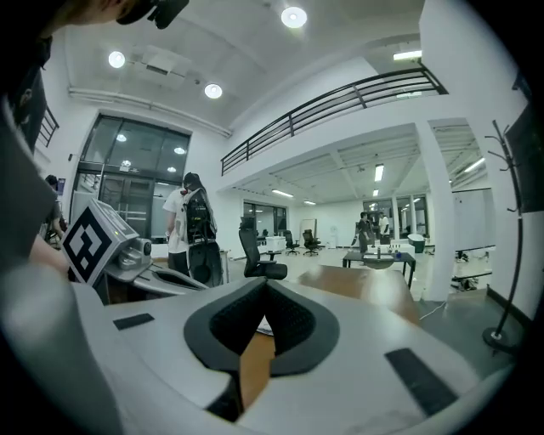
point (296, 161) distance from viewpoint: 2.56 m
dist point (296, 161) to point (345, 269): 2.35 m
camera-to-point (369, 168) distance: 2.97 m
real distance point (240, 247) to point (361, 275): 5.00 m
